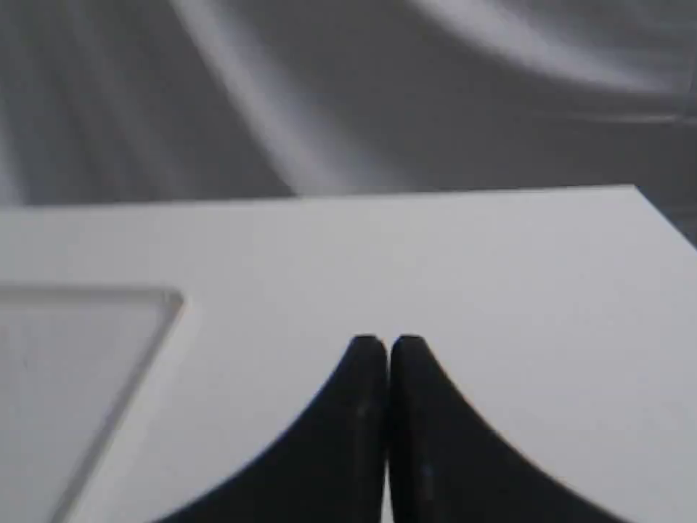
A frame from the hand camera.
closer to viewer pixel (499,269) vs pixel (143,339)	pixel (143,339)
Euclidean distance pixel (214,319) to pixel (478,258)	9 inches
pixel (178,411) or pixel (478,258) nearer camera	pixel (178,411)
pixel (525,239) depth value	24 inches
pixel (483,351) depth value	18 inches
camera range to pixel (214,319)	20 inches
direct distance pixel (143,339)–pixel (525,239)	14 inches
